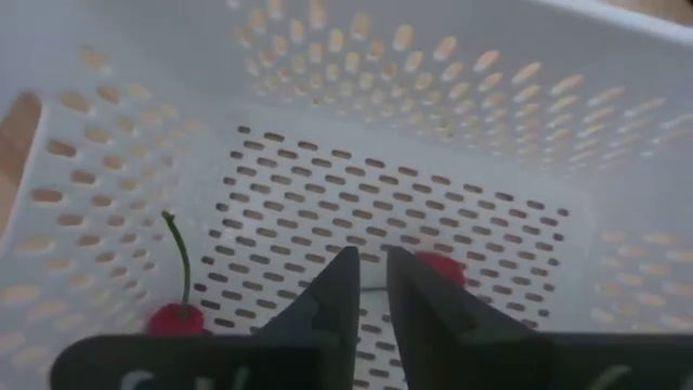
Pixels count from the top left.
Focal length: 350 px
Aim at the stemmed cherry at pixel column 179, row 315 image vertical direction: down
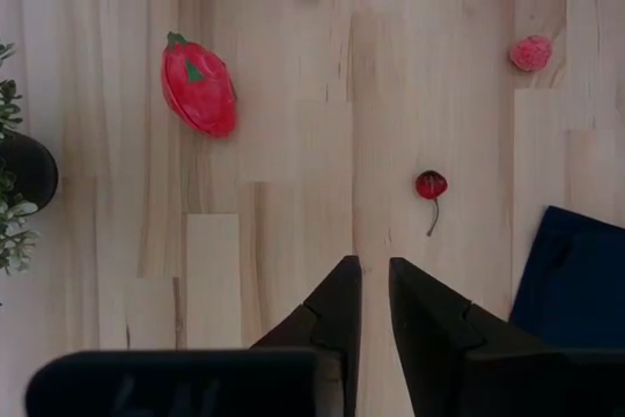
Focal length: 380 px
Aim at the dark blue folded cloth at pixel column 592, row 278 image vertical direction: down
